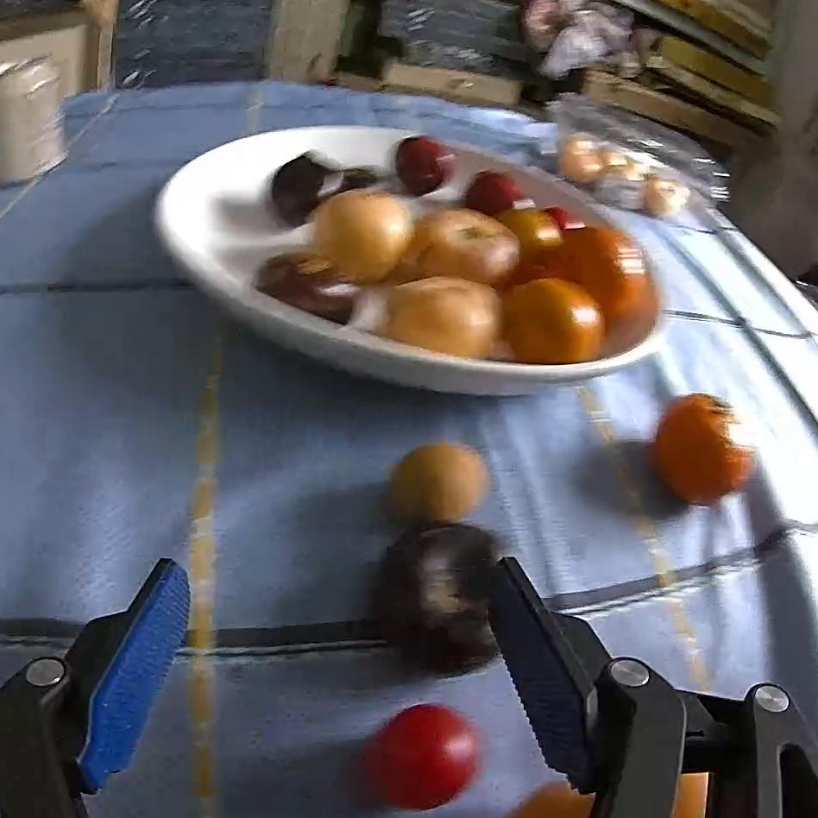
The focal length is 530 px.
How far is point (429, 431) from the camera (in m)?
0.191
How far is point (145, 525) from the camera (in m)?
0.152
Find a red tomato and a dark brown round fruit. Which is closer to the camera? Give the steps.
Red tomato: pixel (421, 759), depth ≈ 9.8 cm
Dark brown round fruit: pixel (301, 280), depth ≈ 18.5 cm
Depths: 9.8 < 18.5
Closer to the camera: red tomato
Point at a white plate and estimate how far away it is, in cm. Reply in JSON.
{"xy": [219, 225], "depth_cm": 24.6}
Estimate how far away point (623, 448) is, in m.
0.198
